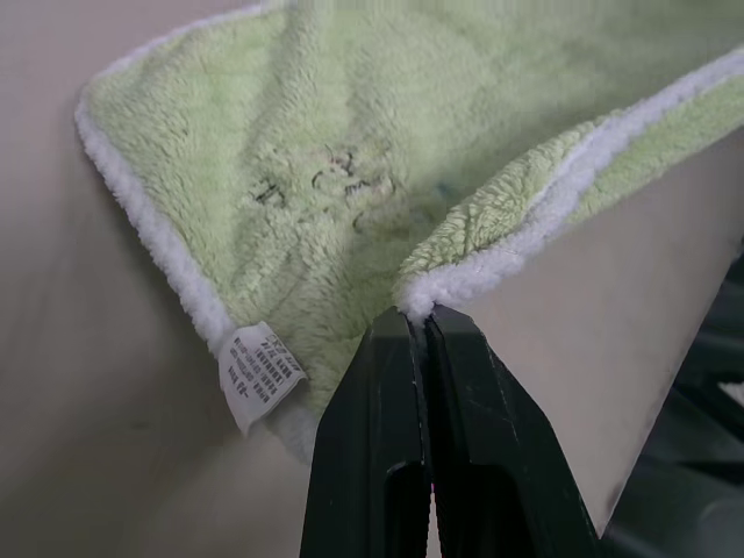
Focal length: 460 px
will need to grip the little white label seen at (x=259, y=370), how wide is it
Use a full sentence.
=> Width-wise, the little white label seen at (x=259, y=370) comes in at 1.9 cm.
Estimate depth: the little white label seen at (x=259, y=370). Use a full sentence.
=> The range from the camera to the little white label seen at (x=259, y=370) is 10.8 cm.
